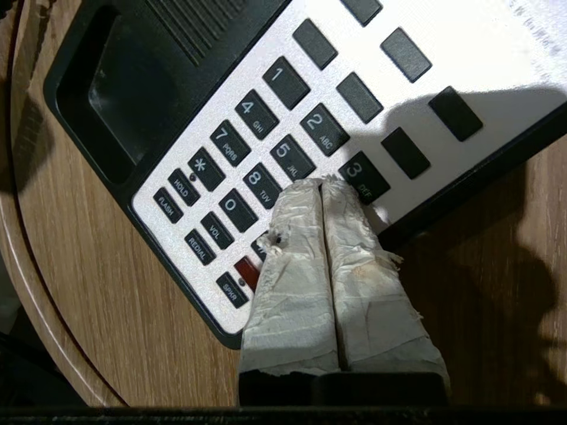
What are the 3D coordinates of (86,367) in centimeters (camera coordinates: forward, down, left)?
(22.7, 9.3, 11.9)

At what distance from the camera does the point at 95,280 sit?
212mm

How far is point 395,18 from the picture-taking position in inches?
4.12

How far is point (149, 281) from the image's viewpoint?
0.200m

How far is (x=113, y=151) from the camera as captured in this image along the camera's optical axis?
167 mm

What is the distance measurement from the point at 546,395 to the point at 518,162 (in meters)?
0.109

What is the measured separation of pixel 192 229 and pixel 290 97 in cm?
6.5

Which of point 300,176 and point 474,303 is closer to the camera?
point 300,176

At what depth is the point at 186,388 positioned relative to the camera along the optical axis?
0.681 ft

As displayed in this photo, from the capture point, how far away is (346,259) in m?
0.089

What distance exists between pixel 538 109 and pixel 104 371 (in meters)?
0.246

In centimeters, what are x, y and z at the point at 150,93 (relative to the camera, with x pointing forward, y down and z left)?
(15.2, -4.8, 5.3)

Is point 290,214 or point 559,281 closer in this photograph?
point 290,214

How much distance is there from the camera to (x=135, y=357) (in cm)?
21.4

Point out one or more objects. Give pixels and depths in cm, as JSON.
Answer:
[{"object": "keys", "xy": [263, 186], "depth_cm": 13.3}]

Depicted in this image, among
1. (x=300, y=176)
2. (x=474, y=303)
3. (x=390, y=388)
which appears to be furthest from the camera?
(x=474, y=303)

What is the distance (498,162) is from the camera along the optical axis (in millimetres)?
103
